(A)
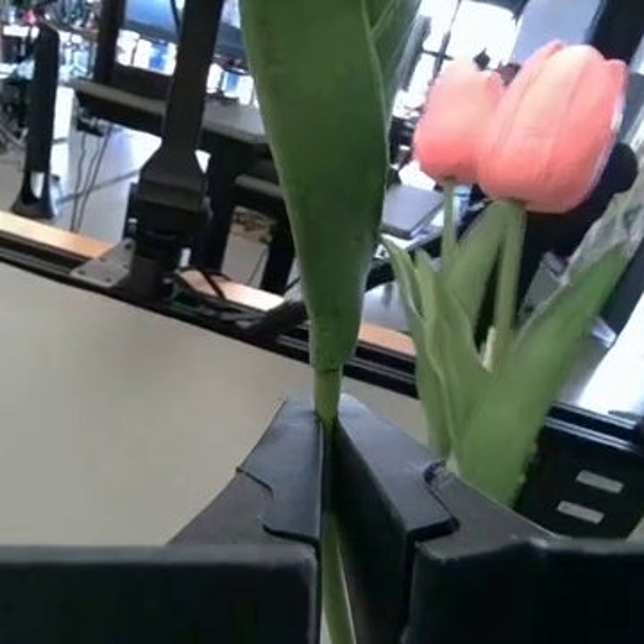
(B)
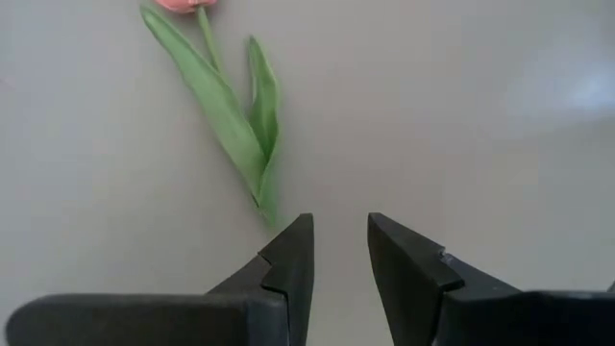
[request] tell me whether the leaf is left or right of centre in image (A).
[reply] Right.
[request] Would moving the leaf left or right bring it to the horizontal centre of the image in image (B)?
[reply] Right.
